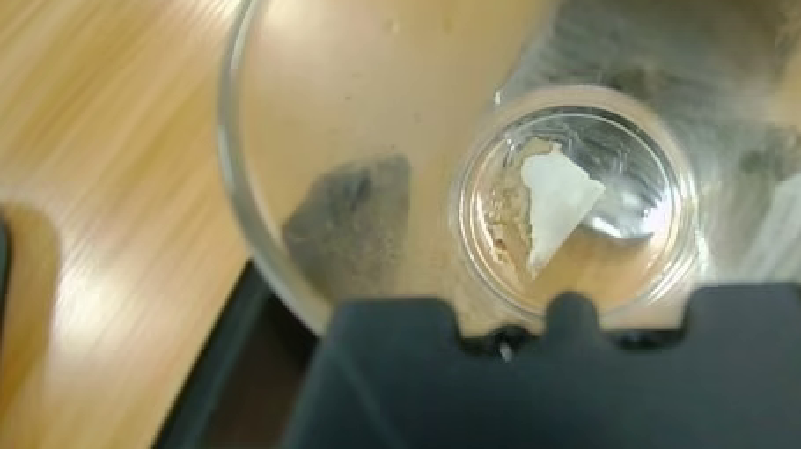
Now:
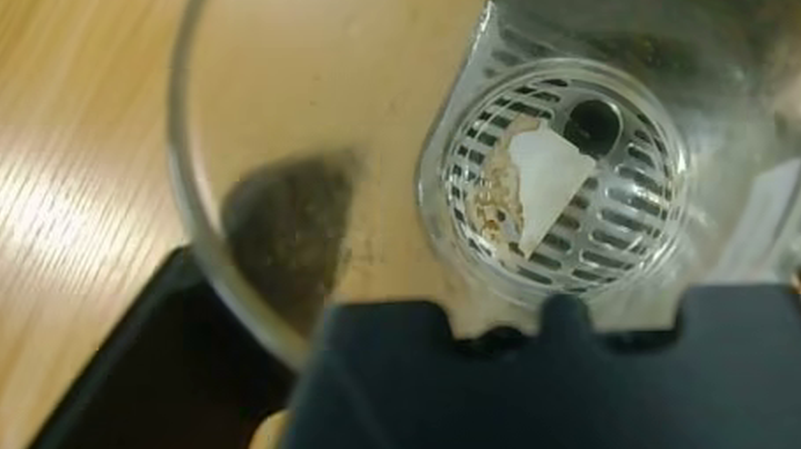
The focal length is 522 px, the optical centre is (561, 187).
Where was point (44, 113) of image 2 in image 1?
[170, 75]
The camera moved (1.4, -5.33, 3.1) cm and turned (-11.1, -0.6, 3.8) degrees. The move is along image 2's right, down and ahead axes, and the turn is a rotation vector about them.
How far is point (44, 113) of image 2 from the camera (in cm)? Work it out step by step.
In image 1: (170, 75)
Lens distortion: too large to triangulate
Depth: about 18.2 cm
